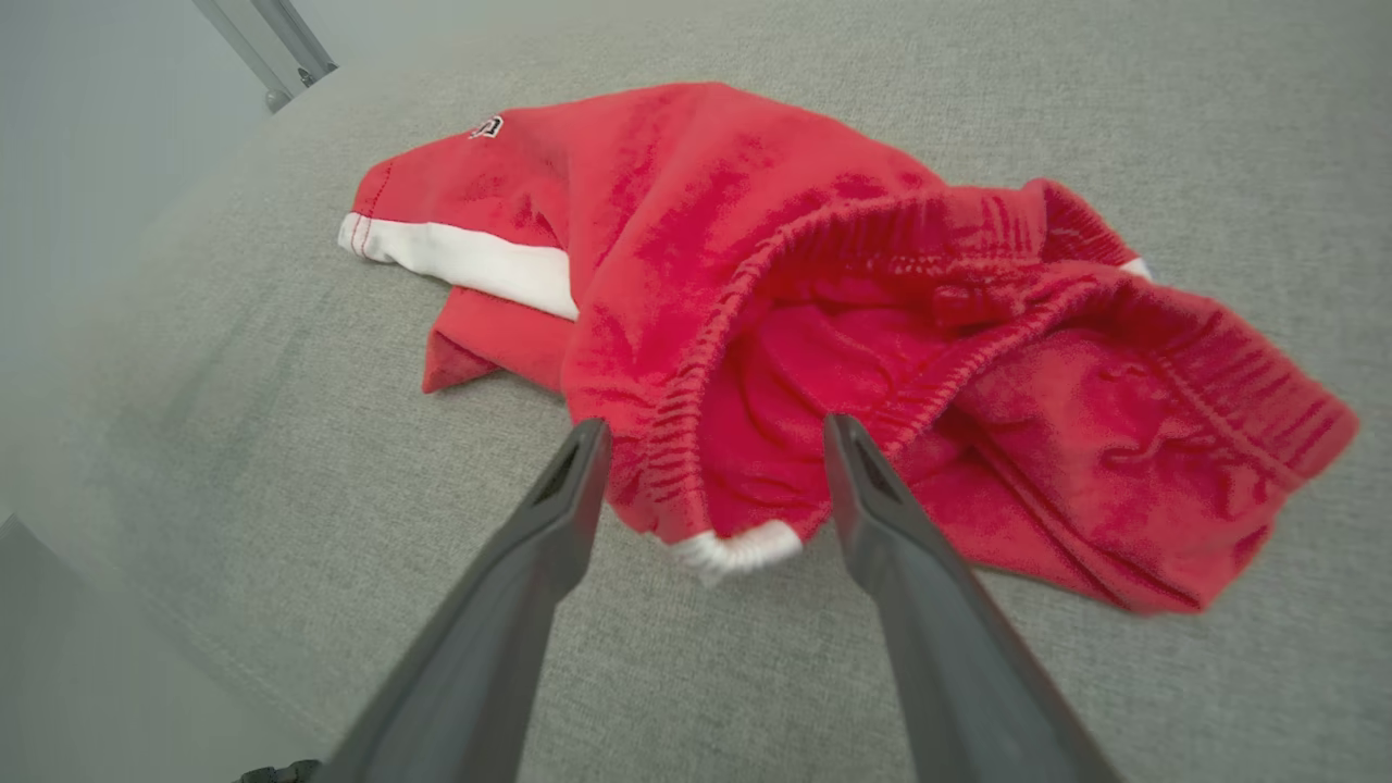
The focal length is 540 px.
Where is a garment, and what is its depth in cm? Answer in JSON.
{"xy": [712, 262], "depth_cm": 13.2}
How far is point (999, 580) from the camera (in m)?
0.13
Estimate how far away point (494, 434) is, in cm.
19.5
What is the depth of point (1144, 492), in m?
0.11
